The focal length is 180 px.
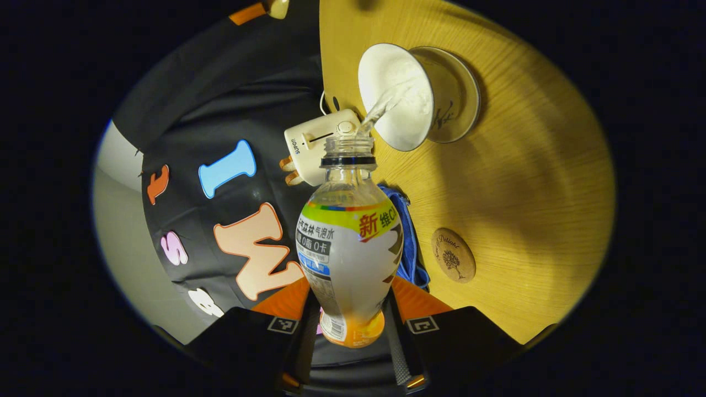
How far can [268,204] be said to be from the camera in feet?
1.75

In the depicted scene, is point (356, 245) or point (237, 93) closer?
point (356, 245)

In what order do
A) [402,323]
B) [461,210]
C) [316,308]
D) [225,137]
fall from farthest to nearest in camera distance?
[225,137] → [461,210] → [316,308] → [402,323]

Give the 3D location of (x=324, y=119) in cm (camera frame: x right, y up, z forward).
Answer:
(-5.2, 17.0, 28.2)

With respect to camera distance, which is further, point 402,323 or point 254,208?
point 254,208

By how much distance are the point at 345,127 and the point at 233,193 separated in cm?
48.9

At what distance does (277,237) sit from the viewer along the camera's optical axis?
1.723 feet

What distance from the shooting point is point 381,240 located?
0.242 ft

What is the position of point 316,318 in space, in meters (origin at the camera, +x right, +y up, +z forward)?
(-0.023, -0.083, 0.086)

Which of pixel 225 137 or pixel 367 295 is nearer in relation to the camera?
pixel 367 295

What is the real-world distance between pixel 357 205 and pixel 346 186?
0.53 inches

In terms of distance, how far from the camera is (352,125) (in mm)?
283

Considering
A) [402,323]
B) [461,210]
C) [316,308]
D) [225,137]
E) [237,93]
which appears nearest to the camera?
[402,323]

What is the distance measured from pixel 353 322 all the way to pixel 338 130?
30.2cm

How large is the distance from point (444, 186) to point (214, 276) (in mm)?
795

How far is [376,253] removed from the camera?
0.238ft

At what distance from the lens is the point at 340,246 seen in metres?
0.07

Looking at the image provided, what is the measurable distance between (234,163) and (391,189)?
0.57 m

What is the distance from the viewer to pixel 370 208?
76 millimetres

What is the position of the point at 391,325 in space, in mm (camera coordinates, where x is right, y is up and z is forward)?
(20, -73, 70)

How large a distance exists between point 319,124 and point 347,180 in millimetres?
249

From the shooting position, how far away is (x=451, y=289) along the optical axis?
8.78 inches

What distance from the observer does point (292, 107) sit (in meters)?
0.55
